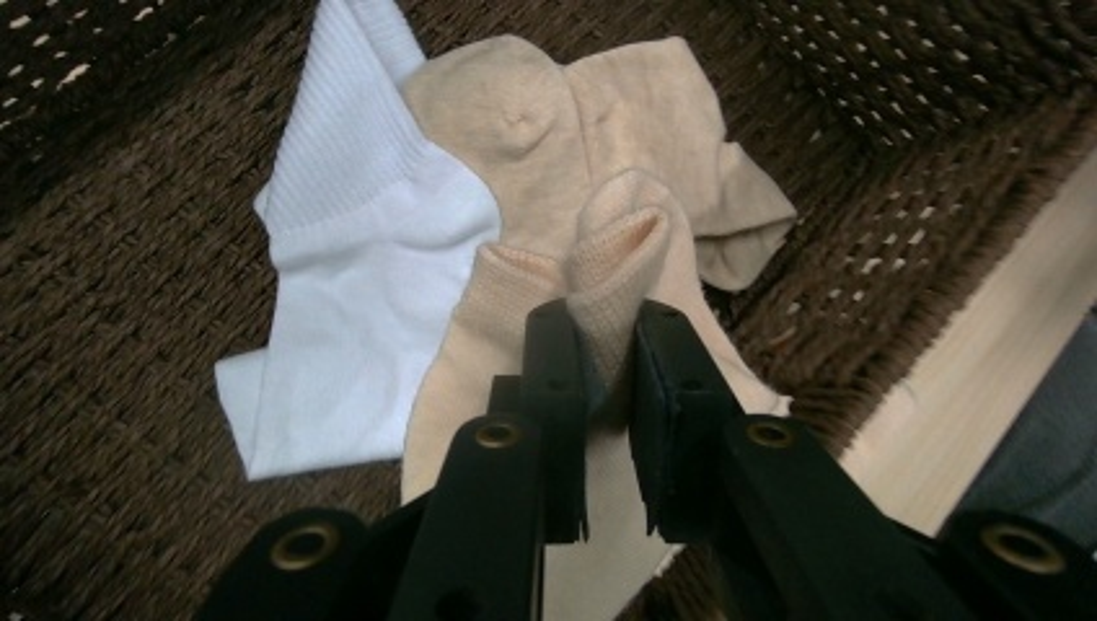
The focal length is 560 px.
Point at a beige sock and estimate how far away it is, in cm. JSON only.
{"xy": [645, 97], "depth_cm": 23.3}
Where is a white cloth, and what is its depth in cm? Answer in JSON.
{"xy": [379, 213], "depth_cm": 21.7}
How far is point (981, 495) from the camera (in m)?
0.40
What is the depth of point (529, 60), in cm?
21.8
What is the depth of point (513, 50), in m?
0.22
